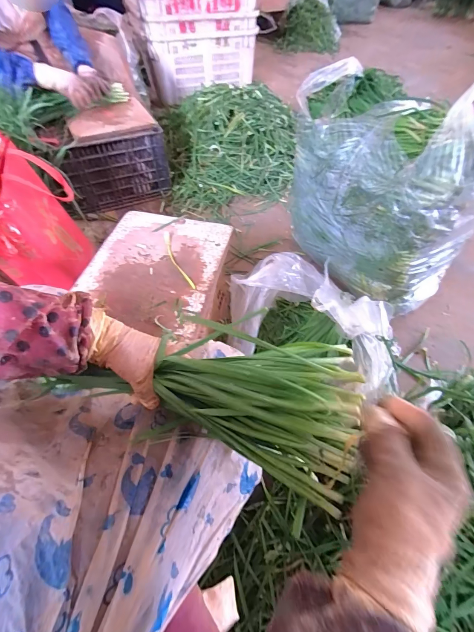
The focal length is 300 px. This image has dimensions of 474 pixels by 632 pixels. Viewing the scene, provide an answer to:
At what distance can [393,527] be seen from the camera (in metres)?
0.195

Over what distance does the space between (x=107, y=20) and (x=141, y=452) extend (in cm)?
195.1

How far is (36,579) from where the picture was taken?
226mm

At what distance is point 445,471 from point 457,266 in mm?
1098

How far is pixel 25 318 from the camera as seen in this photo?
1.008 ft

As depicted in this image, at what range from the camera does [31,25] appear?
3.587 ft

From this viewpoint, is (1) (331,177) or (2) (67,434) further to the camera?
(1) (331,177)

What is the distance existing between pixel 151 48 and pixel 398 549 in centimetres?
202.5

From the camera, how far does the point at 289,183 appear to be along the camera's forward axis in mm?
1335

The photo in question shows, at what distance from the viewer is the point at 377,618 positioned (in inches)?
6.70

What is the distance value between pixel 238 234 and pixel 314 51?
193.3cm

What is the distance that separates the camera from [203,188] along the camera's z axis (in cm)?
129.6

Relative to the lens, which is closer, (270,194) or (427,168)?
(427,168)

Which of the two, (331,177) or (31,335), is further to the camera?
(331,177)

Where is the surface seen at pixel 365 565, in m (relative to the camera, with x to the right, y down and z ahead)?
(0.085, 0.164, 0.195)

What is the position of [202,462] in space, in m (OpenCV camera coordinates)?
(-0.039, 0.172, 0.360)

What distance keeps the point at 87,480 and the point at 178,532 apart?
0.348 feet

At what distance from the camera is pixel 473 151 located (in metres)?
0.587

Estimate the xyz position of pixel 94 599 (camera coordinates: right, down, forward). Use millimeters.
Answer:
(-112, 224, 249)

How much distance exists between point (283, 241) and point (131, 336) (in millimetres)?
902

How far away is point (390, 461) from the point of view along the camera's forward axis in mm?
218

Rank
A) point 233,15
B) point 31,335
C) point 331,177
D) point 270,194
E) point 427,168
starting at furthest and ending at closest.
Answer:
1. point 233,15
2. point 270,194
3. point 331,177
4. point 427,168
5. point 31,335

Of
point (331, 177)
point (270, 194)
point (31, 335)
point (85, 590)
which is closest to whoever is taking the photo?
point (85, 590)
